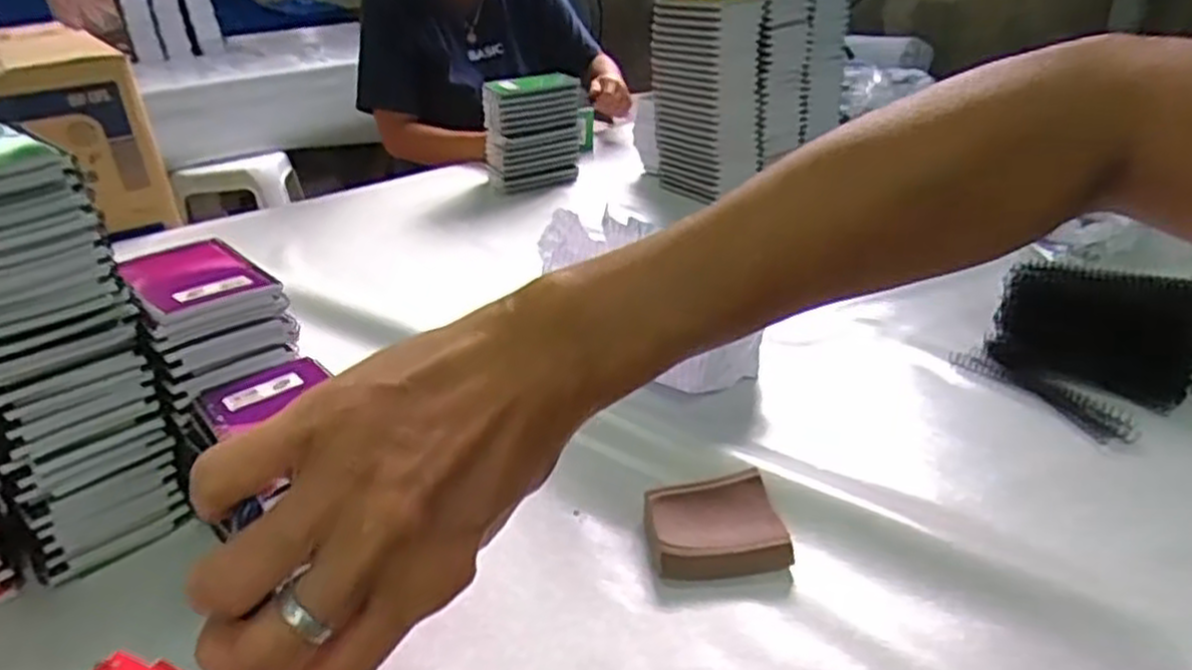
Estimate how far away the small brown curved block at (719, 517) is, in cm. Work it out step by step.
Edge pixels: (648, 551), (783, 521)
Actual size ≈ 9.6 cm
Size in pixels = √((783 - 648)² + (551 - 521)²) = 138 px
Focal length ≈ 790 px
Depth = focal length × actual size / size in pixels = 790 × 9.6 / 138 = 55.0 cm
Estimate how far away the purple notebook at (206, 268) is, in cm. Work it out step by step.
Edge pixels: (118, 266), (279, 283)
Actual size ≈ 12.3 cm
Size in pixels = √((279 - 118)² + (283 - 266)²) = 162 px
Depth = focal length × actual size / size in pixels = 790 × 12.3 / 162 = 60.0 cm
